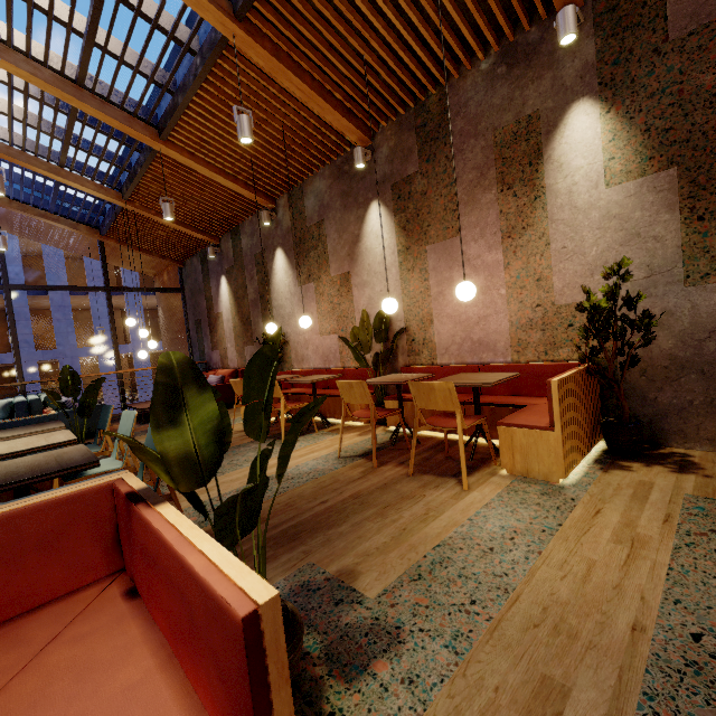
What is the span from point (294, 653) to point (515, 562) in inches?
48.7

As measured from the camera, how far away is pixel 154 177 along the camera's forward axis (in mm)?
6809

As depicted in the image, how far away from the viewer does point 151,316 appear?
1298 inches

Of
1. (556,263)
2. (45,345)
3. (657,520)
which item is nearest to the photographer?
(657,520)

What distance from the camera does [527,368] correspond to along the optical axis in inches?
154

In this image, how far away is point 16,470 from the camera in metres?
1.89

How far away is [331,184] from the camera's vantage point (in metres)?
5.94

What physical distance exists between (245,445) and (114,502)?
3518 mm

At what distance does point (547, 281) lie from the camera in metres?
3.77

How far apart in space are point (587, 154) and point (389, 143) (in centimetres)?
260

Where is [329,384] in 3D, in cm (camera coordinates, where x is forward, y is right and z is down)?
(640, -51, 47)

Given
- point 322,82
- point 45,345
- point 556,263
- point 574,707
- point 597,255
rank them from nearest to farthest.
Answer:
point 574,707
point 597,255
point 556,263
point 322,82
point 45,345

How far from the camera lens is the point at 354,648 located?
4.83ft

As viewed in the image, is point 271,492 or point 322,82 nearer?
point 271,492

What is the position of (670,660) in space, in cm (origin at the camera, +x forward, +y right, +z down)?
(128, 112, 108)

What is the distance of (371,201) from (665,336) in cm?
396

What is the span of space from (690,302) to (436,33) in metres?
3.78

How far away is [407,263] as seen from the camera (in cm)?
502

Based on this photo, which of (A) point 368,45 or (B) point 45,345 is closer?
(A) point 368,45

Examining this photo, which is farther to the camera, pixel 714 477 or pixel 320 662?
pixel 714 477

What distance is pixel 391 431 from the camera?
479cm

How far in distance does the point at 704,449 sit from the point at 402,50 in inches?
195

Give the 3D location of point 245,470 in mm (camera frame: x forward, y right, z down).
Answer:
(3842, -1207, 1207)
